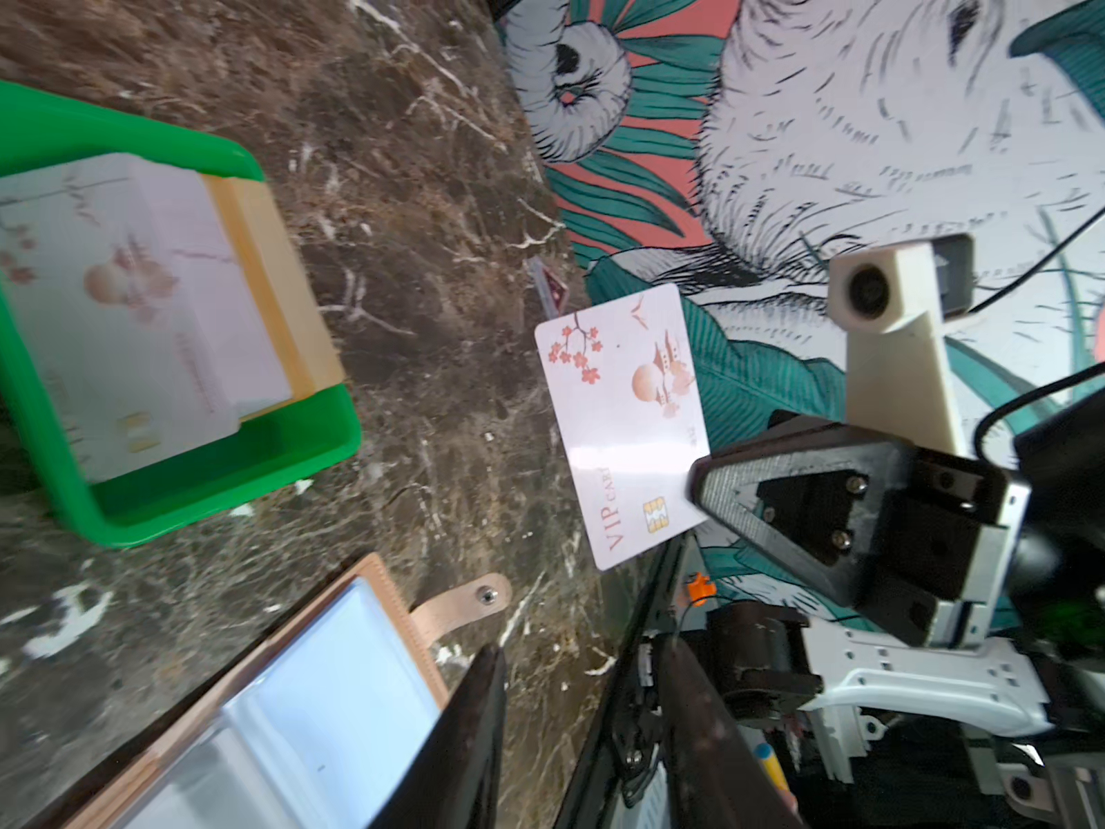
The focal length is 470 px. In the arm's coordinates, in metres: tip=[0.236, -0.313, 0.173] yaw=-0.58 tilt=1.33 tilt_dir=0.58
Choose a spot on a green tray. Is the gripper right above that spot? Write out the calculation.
Green tray: pixel (64, 133)
Where the gripper would land: (177, 714)
Gap right in the image: about -0.113 m
Gap up in the image: about 0.140 m
Image right, in the arm's axes = (cos(yaw), sin(yaw)) = (cos(-0.58), sin(-0.58)) = (0.836, -0.548)
Image up, in the arm's axes = (-sin(yaw), cos(yaw)) = (0.548, 0.836)
Move = gap right * image right + gap up * image up = -0.113 * (0.836, -0.548) + 0.140 * (0.548, 0.836) = (-0.018, 0.179) m
Goal = tip + move = (0.236, -0.313) + (-0.018, 0.179) = (0.218, -0.134) m
Distance to move = sqrt((-0.018)^2 + 0.179^2) = 0.180 m
Lined up (within 0.02 m)? 0.180 >= 0.02, so no
